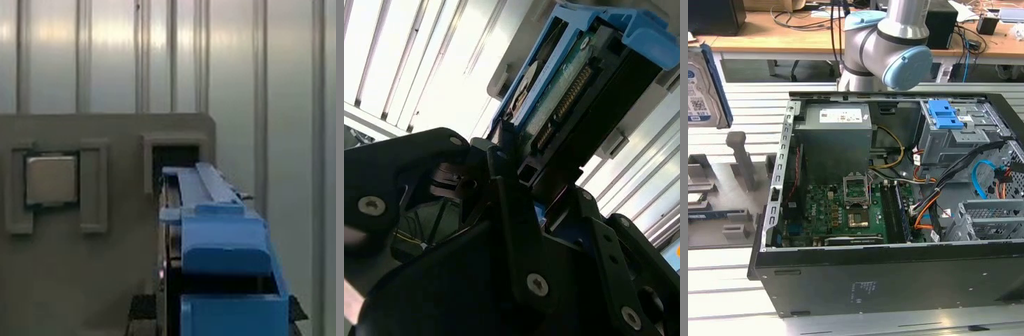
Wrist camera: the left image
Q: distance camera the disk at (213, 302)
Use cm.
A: Roughly 11.3 centimetres
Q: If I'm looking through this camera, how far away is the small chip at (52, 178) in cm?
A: Roughly 37.7 centimetres
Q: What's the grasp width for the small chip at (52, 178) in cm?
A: Roughly 3.3 centimetres
